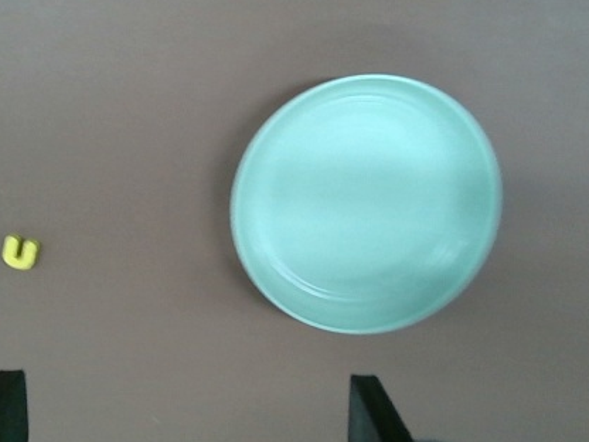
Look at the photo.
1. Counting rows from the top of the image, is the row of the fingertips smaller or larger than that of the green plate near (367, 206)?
Larger.
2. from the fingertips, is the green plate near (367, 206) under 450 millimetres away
Yep.
